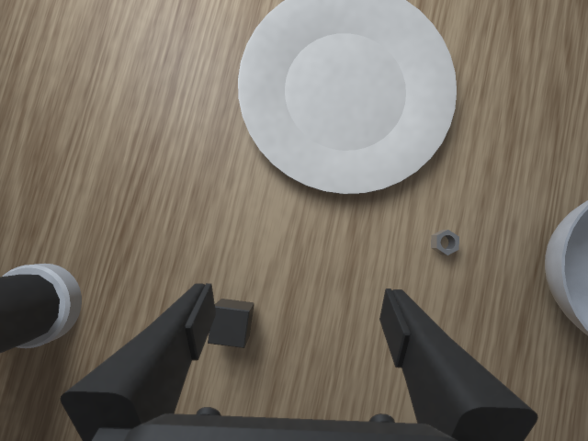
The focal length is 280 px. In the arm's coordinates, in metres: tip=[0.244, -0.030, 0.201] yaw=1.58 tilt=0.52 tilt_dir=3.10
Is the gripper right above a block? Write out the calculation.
Block: pixel (231, 323)
Spot straight below the gripper: (293, 261)
Gap right in the image ≈ -0.061 m
Gap up in the image ≈ -0.062 m
Image right, in the arm's axes = (cos(yaw), sin(yaw)) = (cos(1.58), sin(1.58)) = (-0.009, 1.000)
Image up, in the arm's axes = (-sin(yaw), cos(yaw)) = (-1.000, -0.009)
Move = gap right × image right + gap up × image up = -0.061 × (-0.009, 1.000) + (-0.062) × (-1.000, -0.009) = (0.063, -0.060) m
Target = tip + move = (0.244, -0.030) + (0.063, -0.060) = (0.307, -0.090) m
Length of the move = √(0.063² + (-0.060)²) = 0.087 m
Lined up (within 0.02 m)? 0.087 ≥ 0.02, so no
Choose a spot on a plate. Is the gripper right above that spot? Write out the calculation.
Plate: pixel (347, 92)
Spot straight below the gripper: (293, 261)
Gap right in the image ≈ 0.062 m
Gap up in the image ≈ 0.206 m
Image right, in the arm's axes = (cos(yaw), sin(yaw)) = (cos(1.58), sin(1.58)) = (-0.009, 1.000)
Image up, in the arm's axes = (-sin(yaw), cos(yaw)) = (-1.000, -0.009)
Move = gap right × image right + gap up × image up = 0.062 × (-0.009, 1.000) + 0.206 × (-1.000, -0.009) = (-0.207, 0.060) m
Target = tip + move = (0.244, -0.030) + (-0.207, 0.060) = (0.037, 0.030) m
Length of the move = √((-0.207)² + 0.060²) = 0.216 m
Lined up (within 0.02 m)? 0.216 ≥ 0.02, so no
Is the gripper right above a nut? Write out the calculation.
Nut: pixel (451, 242)
Spot straight below the gripper: (293, 261)
Gap right in the image ≈ 0.185 m
Gap up in the image ≈ 0.027 m
Image right, in the arm's axes = (cos(yaw), sin(yaw)) = (cos(1.58), sin(1.58)) = (-0.009, 1.000)
Image up, in the arm's axes = (-sin(yaw), cos(yaw)) = (-1.000, -0.009)
Move = gap right × image right + gap up × image up = 0.185 × (-0.009, 1.000) + 0.027 × (-1.000, -0.009) = (-0.029, 0.185) m
Target = tip + move = (0.244, -0.030) + (-0.029, 0.185) = (0.215, 0.155) m
Length of the move = √((-0.029)² + 0.185²) = 0.187 m
Lined up (within 0.02 m)? 0.187 ≥ 0.02, so no
